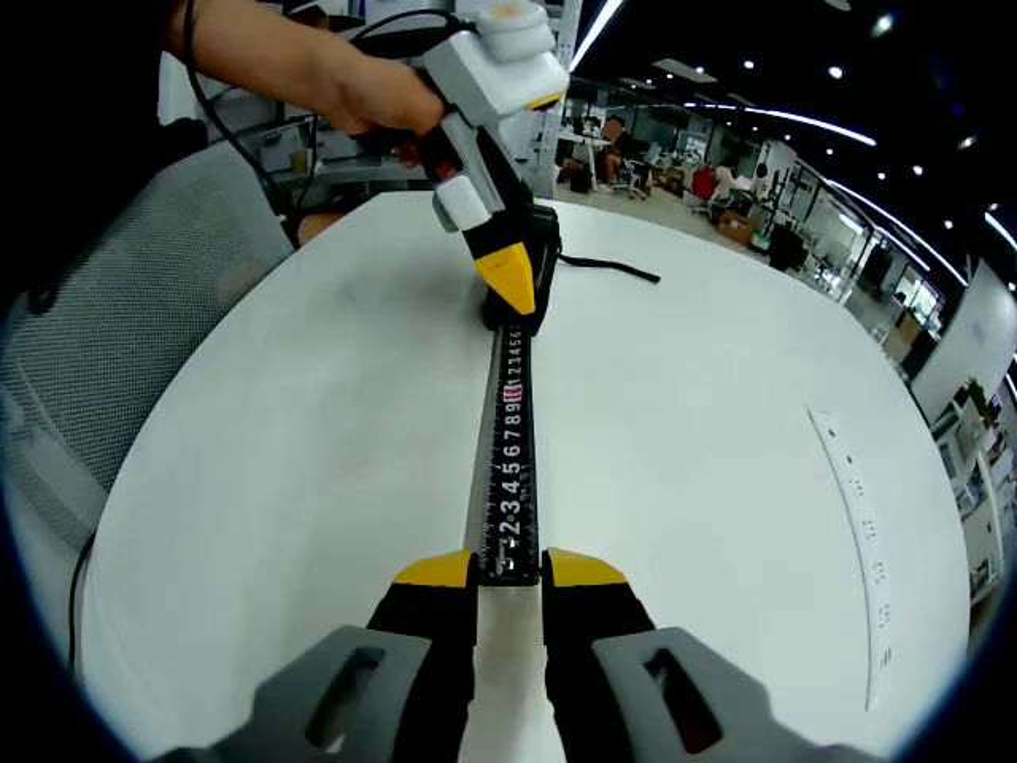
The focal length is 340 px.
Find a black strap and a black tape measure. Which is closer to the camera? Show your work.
Black strap: at (569, 261), depth ≈ 33.5 cm
Black tape measure: at (510, 547), depth ≈ 12.0 cm
Compare the depths: 12.0 < 33.5
Answer: black tape measure
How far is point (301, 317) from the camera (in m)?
0.24
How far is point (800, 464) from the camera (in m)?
0.19
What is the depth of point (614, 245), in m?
0.40
